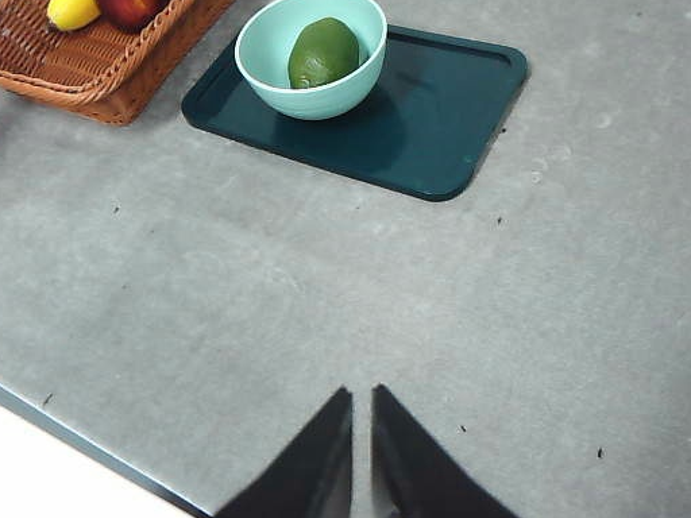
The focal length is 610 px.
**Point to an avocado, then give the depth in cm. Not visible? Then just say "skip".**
(323, 53), 45 cm

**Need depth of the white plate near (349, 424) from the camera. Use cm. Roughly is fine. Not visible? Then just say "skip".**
skip

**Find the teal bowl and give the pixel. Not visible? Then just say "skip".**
(270, 72)

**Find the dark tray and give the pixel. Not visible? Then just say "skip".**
(450, 122)

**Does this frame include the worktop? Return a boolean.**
true

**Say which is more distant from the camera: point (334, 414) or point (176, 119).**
point (176, 119)

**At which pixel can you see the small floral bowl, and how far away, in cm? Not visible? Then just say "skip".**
skip

